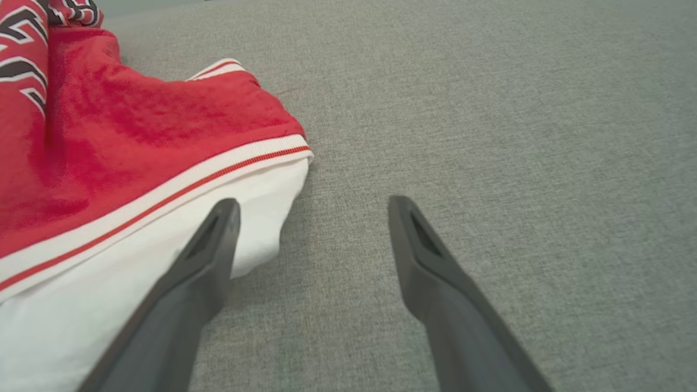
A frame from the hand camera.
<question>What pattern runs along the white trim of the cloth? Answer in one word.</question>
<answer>Stripe</answer>
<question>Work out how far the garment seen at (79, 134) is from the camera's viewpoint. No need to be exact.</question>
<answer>18 cm.</answer>
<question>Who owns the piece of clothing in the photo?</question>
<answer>The photo doesn't show who owns it, so I can't tell.</answer>
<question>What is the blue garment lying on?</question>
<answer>The garment is red, not blue; it's on a grey surface.</answer>
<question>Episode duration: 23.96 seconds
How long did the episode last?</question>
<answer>The episode lasted 23.96 seconds.</answer>
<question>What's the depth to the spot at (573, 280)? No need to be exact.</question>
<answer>16 cm.</answer>
